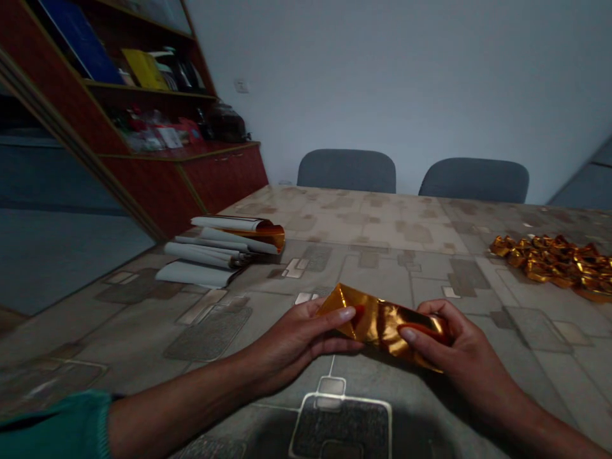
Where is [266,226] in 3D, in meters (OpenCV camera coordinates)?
(-0.071, -0.010, 0.435)

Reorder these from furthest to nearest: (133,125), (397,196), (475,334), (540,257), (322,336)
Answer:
1. (133,125)
2. (397,196)
3. (540,257)
4. (322,336)
5. (475,334)

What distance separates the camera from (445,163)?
2.072 ft

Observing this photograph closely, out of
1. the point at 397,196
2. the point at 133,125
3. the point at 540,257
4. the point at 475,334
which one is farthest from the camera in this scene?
the point at 133,125

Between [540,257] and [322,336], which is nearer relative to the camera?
[322,336]

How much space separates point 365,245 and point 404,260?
96 mm

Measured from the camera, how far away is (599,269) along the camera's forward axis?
252 millimetres

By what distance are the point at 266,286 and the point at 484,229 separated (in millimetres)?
552

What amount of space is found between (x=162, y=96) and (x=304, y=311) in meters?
1.696

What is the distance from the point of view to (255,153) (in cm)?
179.4

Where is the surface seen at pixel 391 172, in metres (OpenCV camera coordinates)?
(0.344, -0.314, 0.757)

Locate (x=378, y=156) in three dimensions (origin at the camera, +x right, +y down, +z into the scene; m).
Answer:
(0.284, -0.385, 0.739)

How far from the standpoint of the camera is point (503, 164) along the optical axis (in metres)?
0.563

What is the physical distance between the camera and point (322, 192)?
74.4cm

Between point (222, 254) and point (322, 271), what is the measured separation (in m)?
0.165

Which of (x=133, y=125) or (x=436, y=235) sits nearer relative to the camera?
(x=436, y=235)

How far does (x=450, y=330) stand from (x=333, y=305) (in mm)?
131

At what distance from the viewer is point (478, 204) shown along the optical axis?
0.571m

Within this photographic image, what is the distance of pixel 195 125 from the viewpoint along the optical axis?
1.617 metres

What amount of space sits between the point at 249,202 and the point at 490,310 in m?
0.686

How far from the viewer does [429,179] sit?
2.215 ft

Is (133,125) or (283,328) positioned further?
(133,125)

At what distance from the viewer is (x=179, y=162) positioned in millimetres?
1229
